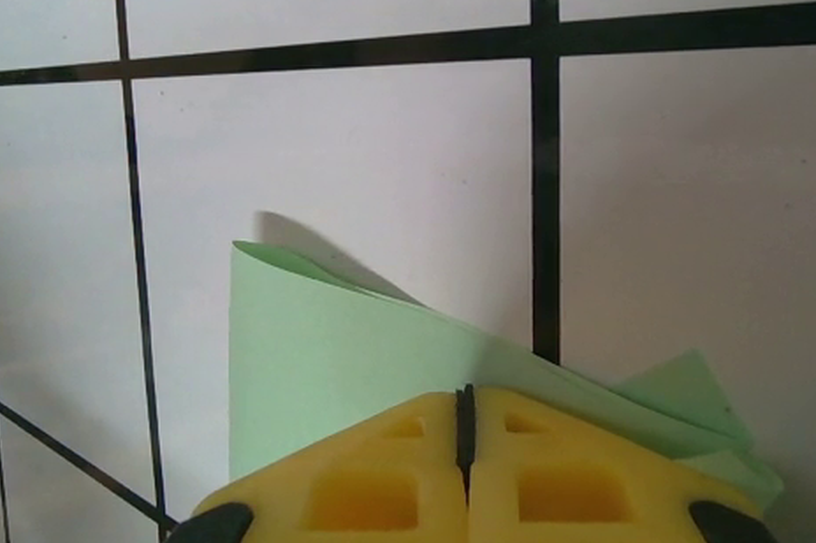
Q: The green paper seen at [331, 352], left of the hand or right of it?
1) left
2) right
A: 1
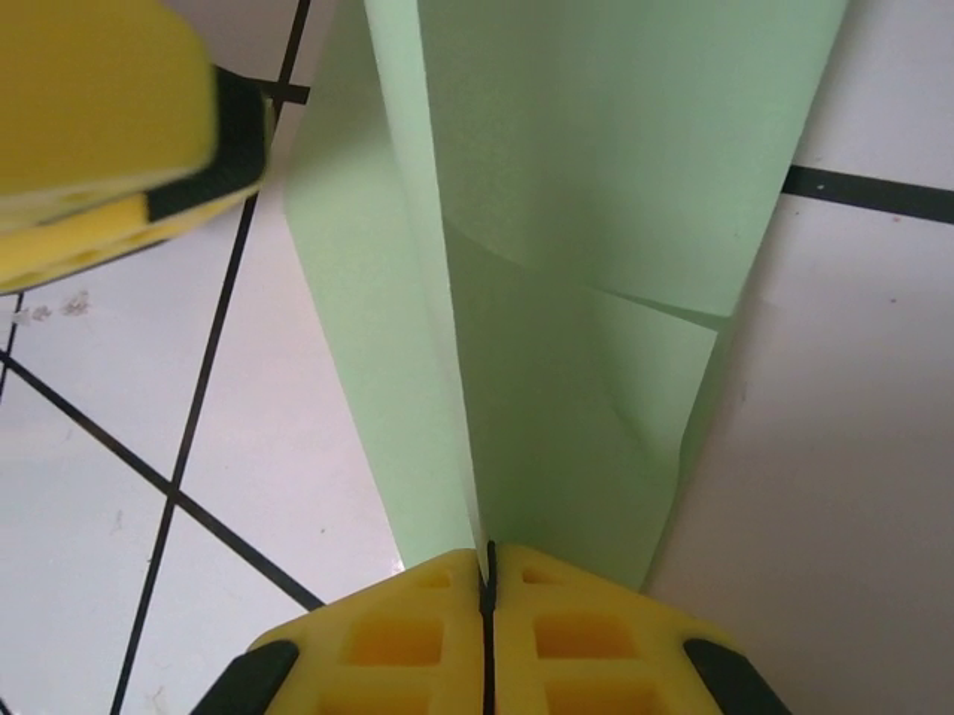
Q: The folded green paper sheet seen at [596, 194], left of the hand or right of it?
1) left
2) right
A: 2
